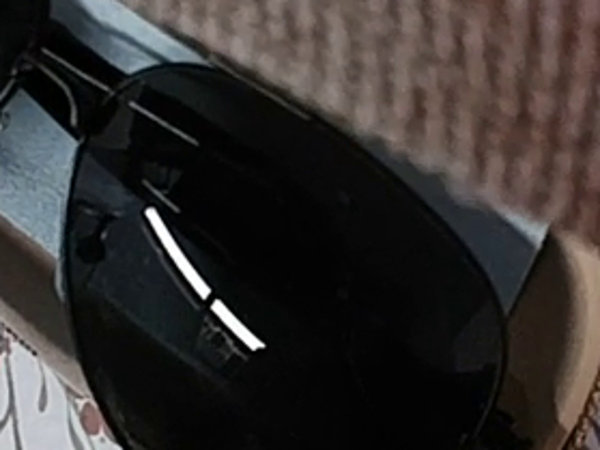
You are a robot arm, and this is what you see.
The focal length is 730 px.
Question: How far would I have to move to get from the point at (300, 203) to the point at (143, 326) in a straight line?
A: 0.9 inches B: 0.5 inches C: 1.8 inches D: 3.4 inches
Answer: A

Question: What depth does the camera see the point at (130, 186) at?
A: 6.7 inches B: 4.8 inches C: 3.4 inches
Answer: C

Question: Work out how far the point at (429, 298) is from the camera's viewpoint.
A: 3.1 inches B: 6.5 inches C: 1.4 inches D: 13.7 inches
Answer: A

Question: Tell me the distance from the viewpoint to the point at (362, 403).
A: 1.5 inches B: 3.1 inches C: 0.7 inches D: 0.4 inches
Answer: B

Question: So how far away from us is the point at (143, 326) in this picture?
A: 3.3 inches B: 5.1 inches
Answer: A

